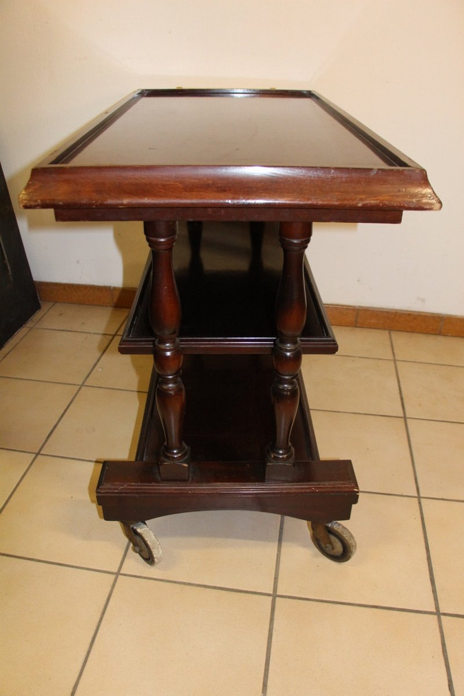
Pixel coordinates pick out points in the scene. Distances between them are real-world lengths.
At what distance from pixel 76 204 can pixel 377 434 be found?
960 millimetres

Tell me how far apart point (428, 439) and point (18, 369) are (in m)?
1.14

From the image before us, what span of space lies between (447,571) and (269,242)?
30.3 inches

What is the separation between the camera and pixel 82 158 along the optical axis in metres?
0.69

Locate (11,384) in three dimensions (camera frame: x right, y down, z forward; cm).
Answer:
(-62, 10, 147)

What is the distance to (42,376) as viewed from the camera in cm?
150

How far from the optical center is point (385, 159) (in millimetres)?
694

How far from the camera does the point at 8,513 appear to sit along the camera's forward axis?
1.11 metres

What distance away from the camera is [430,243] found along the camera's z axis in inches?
62.5

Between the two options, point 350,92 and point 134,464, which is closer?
point 134,464

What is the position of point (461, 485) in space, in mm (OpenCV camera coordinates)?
(514, 309, 1182)

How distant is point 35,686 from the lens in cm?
83

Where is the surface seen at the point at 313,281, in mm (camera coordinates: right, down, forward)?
(169, -139, 1094)

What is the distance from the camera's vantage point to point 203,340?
2.81 ft

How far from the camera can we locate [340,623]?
0.92 metres

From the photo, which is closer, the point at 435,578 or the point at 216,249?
the point at 435,578

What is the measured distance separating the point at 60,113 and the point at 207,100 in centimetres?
56

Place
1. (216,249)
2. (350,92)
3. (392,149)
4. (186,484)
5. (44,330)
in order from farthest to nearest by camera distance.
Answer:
(44,330) > (350,92) > (216,249) > (186,484) > (392,149)

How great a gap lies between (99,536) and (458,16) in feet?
4.84

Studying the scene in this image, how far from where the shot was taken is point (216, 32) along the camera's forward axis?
1.38m

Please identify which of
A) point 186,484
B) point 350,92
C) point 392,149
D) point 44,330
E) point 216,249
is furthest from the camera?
point 44,330

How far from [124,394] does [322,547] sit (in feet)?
2.23

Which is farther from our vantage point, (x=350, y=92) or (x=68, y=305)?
(x=68, y=305)
